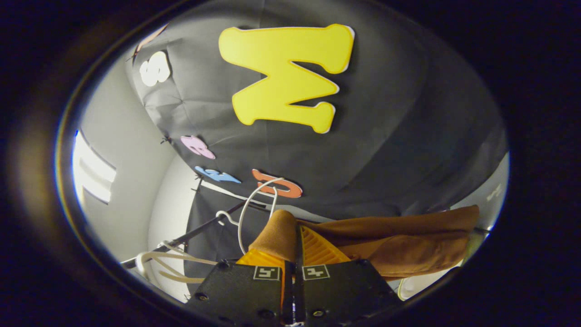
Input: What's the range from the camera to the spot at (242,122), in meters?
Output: 0.424 meters.
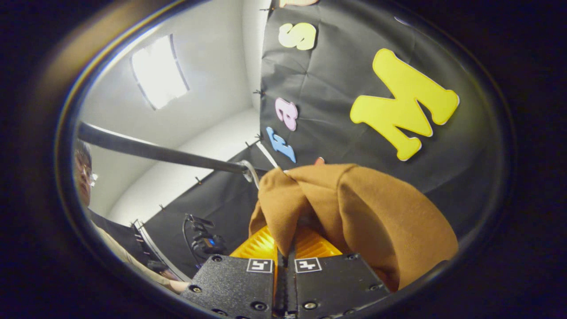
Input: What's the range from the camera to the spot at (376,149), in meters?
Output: 0.447 meters.
